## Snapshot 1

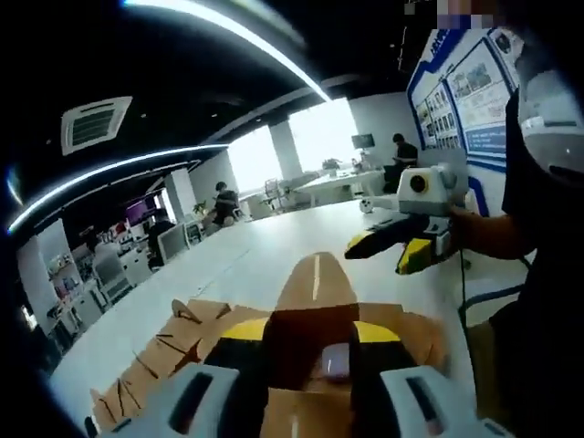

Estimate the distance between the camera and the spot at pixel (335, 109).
381.1 cm
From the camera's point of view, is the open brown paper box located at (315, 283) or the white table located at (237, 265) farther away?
the white table
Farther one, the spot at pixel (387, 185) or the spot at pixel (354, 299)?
the spot at pixel (387, 185)
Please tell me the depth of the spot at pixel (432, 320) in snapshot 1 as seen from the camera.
20.2 cm
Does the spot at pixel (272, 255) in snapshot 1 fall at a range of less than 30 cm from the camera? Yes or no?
no
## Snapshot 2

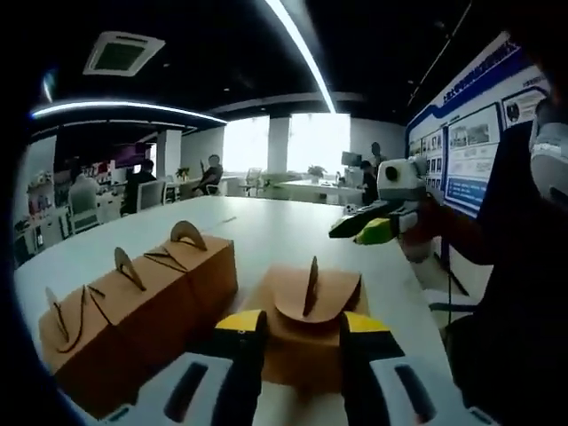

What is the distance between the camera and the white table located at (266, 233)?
53.1 cm
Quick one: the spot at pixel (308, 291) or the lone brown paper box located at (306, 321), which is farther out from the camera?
the spot at pixel (308, 291)
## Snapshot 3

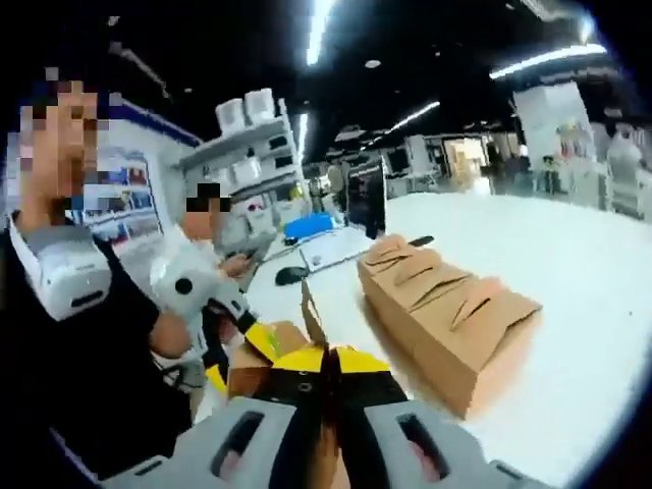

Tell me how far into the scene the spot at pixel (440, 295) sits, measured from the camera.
18.7 cm
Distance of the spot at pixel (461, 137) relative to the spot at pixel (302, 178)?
418.5 cm
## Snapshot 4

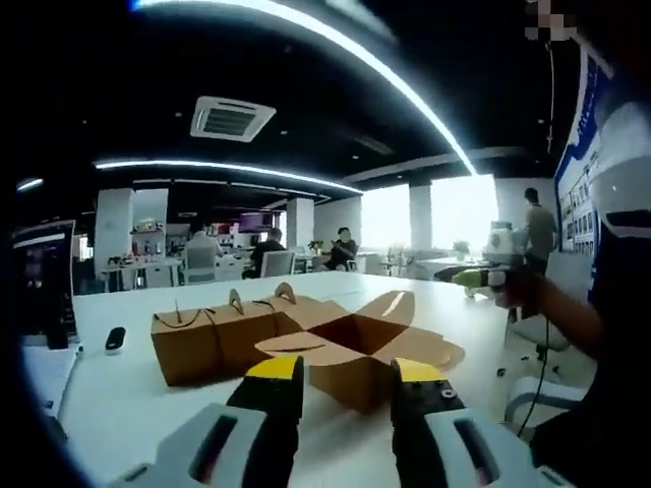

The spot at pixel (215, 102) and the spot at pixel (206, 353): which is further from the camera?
the spot at pixel (215, 102)
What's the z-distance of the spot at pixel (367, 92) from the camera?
187.5 cm
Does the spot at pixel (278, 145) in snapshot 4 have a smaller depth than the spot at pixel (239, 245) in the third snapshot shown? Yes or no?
no
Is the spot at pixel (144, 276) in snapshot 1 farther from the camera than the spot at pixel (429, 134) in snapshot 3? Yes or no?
no
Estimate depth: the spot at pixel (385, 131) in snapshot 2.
375.3 cm
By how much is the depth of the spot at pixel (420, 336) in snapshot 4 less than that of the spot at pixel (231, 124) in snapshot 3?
167.5 cm
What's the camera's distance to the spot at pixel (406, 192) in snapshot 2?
24.1 cm
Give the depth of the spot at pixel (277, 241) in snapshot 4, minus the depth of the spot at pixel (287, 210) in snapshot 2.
171.7 cm
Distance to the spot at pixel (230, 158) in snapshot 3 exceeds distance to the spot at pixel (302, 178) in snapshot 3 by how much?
121.9 cm
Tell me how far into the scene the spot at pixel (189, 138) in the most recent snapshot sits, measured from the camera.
216.2 cm
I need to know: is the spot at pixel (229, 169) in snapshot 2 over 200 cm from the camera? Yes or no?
yes
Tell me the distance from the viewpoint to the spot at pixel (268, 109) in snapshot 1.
362.4 cm
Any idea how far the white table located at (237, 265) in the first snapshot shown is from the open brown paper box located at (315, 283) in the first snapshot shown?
43.2 cm
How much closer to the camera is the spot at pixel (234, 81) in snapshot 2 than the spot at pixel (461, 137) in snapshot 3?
130.4 cm
